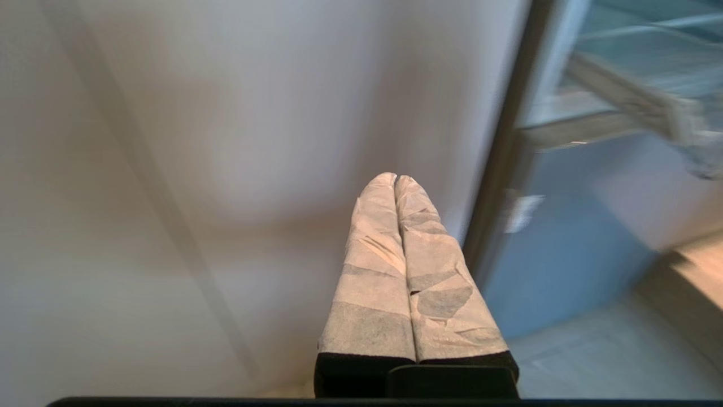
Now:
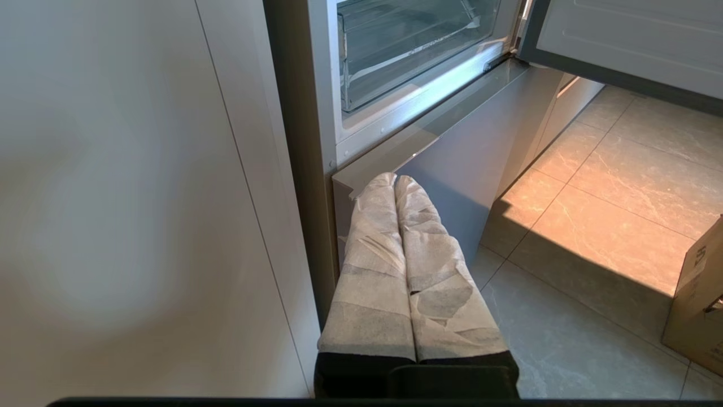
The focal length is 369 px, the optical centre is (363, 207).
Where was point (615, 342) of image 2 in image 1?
[673, 346]
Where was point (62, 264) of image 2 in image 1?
[248, 134]
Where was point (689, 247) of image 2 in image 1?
out of view
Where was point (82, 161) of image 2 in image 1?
[279, 61]
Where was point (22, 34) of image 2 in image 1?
out of view
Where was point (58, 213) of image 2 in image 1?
[257, 95]
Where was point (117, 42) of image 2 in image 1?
out of view
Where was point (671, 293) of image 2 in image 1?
out of view
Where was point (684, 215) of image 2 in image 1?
out of view
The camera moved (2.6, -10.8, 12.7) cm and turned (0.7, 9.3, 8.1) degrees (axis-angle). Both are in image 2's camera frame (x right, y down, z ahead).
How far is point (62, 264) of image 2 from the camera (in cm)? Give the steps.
Same point in image 1: (248, 134)
Lens distortion: small
Without the rotation = (248, 134) rotated by (-0.7, -9.3, -8.1) degrees = (169, 156)
Shift in y = 156 - 264 = -108 px
Pixels from centre = 156 - 207 = -51 px
Depth = (focal length · move down - pixels from centre · move ahead) / shift = (369 · (-10.8) - (-51) · 12.7) / (-108) = (-3985.2 - (-647.7)) / (-108) = -3337.5 / (-108) = 30.9 cm
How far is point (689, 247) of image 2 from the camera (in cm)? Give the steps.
Same point in image 1: out of view, so can't triangulate
Depth by eye ≈ 140.2 cm
